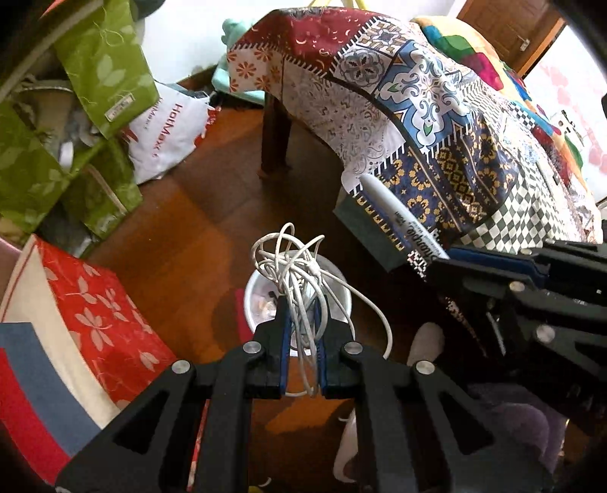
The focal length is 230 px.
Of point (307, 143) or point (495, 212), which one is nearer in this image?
point (495, 212)

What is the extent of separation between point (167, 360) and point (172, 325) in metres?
0.107

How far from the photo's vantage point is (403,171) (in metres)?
0.263

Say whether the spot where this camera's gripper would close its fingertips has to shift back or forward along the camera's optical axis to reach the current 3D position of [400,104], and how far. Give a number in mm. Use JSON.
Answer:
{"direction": "forward", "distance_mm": 85}

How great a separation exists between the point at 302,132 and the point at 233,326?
0.661 meters

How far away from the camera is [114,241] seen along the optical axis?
523 millimetres

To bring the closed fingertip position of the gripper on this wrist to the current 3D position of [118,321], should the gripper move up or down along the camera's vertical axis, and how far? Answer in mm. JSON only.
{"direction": "down", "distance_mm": 120}

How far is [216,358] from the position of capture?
494 millimetres

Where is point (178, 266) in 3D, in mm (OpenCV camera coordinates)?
(-331, 56, 547)

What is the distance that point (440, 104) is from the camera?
0.211 m

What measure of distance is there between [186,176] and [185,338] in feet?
1.529

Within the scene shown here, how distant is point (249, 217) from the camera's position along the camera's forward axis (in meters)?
0.626

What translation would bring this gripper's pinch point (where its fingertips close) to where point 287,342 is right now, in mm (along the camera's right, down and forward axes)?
(-6, 3, -47)

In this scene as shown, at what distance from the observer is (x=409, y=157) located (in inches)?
9.84

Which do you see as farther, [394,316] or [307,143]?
[307,143]

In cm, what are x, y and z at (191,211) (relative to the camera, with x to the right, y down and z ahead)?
(-31.8, -9.3, 59.9)

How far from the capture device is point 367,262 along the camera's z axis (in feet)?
2.116

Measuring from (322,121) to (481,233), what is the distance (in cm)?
28.7

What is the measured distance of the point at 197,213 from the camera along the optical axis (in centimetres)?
60.2

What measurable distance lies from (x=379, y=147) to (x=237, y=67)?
1.038ft

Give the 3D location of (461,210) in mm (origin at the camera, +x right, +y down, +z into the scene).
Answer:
(218, -47, 267)

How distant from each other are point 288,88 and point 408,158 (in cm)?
23.4

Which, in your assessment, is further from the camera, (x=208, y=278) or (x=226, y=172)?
(x=226, y=172)

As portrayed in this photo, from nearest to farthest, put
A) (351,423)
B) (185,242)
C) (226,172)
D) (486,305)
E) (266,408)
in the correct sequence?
1. (486,305)
2. (351,423)
3. (266,408)
4. (185,242)
5. (226,172)

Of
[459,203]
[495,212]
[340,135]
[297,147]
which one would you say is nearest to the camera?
[495,212]

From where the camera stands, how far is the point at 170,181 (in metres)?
0.614

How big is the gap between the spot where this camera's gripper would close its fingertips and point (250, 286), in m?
0.269
